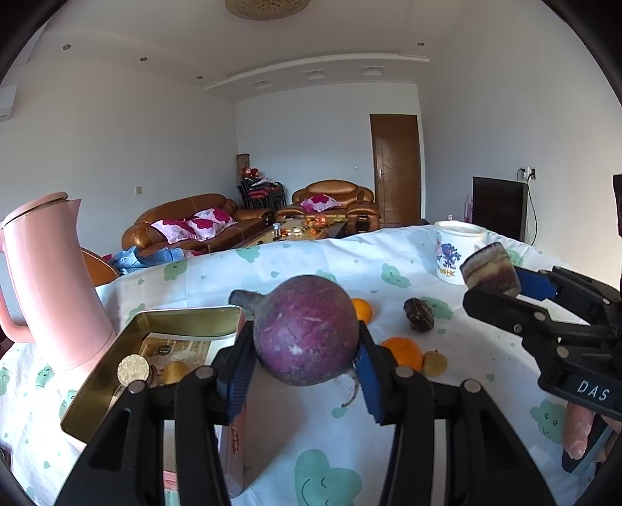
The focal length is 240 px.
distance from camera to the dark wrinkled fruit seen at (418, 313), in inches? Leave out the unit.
9.7

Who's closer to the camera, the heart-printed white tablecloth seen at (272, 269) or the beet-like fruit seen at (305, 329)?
beet-like fruit

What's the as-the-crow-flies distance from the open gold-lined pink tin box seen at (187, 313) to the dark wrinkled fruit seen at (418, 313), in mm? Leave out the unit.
273

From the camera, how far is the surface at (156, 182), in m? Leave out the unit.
2.487

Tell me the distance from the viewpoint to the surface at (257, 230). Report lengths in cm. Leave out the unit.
313.9

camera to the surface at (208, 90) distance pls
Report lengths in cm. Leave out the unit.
309.9

